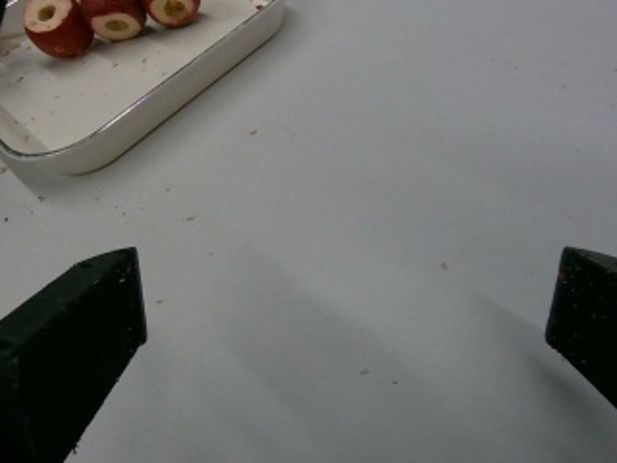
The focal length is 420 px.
**The tray located at (139, 107) or pixel (529, 191), farther from camera?
A: the tray located at (139, 107) B: pixel (529, 191)**
A

**Pixel (459, 390) or pixel (274, 178), farther from camera?
A: pixel (459, 390) B: pixel (274, 178)**
B

**Pixel (598, 255) or pixel (58, 24), farther from camera?
A: pixel (598, 255) B: pixel (58, 24)**
B

**Is the gap between the camera and pixel (509, 238) smaller than 0.24m?
A: Yes B: No**
A

